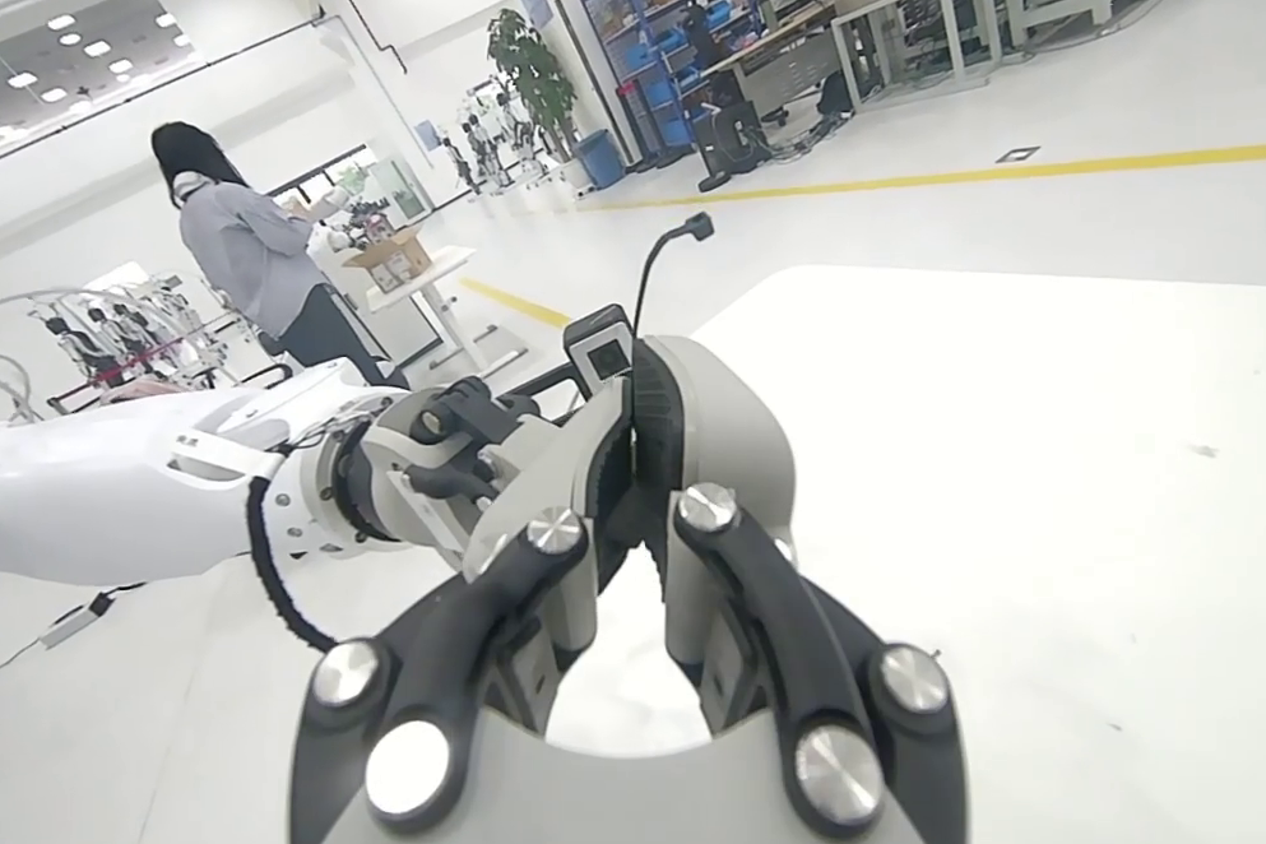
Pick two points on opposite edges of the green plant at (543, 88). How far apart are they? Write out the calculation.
Physical size ≈ 127.3 cm
Edges: (495, 17), (575, 134)
Size in pixels = √((575 − 495)² + (134 − 17)²) = 142 px
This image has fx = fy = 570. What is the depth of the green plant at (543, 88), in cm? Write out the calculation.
Distance from the camera = focal length × physical size / size in pixels = 570 × 127.3 / 142 = 511.0 cm
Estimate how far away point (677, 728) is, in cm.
34.1
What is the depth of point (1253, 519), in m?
0.297
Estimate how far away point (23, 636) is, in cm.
283.3
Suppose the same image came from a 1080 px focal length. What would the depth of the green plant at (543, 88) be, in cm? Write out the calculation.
Distance from the camera = focal length × physical size / size in pixels = 1080 × 127.3 / 142 = 968.2 cm
